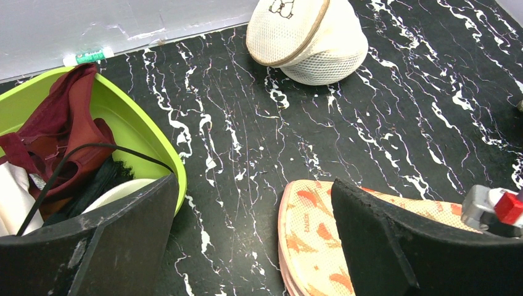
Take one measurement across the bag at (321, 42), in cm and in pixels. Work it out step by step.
Real size ≈ 19.6 cm
Opposite edges: (246, 42), (367, 42)
Size in pixels = 367 − 246 = 121 px
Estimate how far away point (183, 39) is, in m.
0.492
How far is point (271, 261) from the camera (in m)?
0.346
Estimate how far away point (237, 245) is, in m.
0.352
